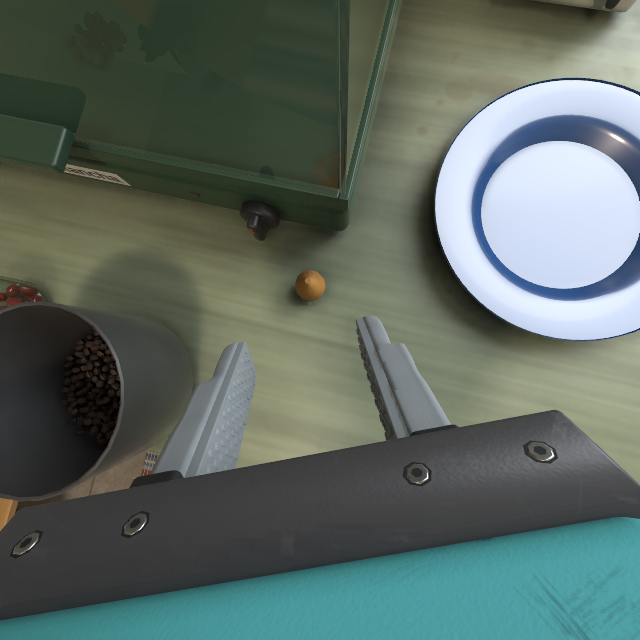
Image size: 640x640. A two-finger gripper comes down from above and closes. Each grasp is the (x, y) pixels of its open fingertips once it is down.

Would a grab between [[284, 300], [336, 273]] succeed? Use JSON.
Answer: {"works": true}

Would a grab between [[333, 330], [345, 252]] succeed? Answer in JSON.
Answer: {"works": false, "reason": "misses"}

